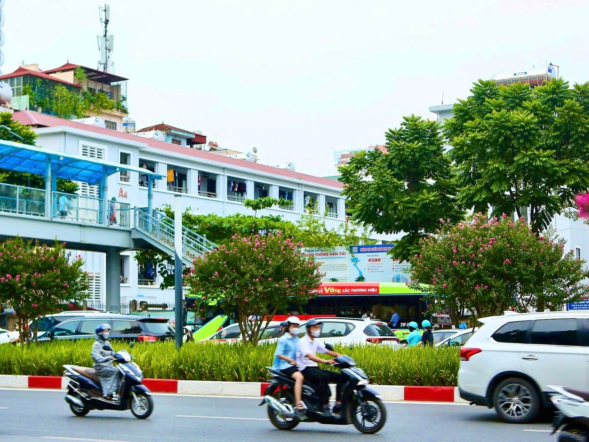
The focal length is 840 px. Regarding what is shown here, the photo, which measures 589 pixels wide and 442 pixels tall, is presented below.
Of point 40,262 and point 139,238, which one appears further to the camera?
point 139,238

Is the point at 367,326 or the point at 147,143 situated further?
the point at 147,143

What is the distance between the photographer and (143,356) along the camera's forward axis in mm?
19947

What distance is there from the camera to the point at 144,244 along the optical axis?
4035 cm

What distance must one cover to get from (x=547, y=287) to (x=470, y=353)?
994cm

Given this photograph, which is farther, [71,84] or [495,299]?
[71,84]

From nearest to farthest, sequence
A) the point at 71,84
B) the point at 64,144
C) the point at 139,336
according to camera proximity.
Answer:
the point at 139,336, the point at 64,144, the point at 71,84

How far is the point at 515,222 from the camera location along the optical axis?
23600 mm

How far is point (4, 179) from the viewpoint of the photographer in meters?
45.6

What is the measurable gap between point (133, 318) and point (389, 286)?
12.5 metres

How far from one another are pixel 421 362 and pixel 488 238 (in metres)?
5.81

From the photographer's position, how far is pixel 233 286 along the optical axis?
21807 mm

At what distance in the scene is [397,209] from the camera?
35320 millimetres

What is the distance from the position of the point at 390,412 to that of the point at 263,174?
5365cm

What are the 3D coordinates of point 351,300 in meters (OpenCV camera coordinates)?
(2.47, 3.43, 36.55)

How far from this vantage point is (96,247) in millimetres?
39635

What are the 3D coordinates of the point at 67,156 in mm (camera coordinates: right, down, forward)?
(-10124, -2877, 37217)

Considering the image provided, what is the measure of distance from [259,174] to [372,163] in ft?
98.6

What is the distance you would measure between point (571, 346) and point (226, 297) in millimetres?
11310

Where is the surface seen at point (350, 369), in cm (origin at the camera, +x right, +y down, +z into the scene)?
(77, 204, 1157)

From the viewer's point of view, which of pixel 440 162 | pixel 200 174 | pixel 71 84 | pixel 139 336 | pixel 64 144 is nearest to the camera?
pixel 139 336

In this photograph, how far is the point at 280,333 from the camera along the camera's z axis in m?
24.2

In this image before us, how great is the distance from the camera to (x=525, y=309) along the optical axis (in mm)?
22456
